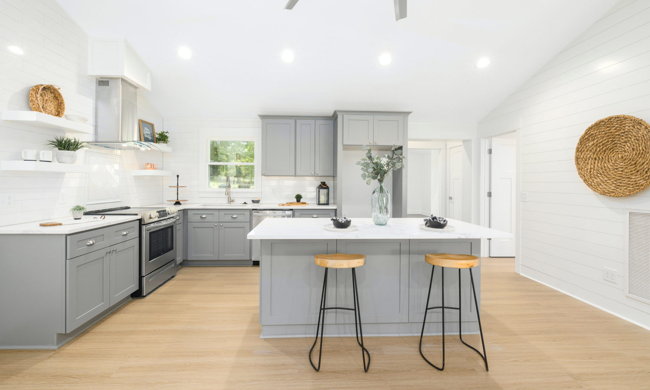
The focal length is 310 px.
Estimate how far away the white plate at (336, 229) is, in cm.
248.4
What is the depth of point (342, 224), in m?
2.455
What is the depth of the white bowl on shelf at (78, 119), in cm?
303.1
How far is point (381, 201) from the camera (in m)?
2.762
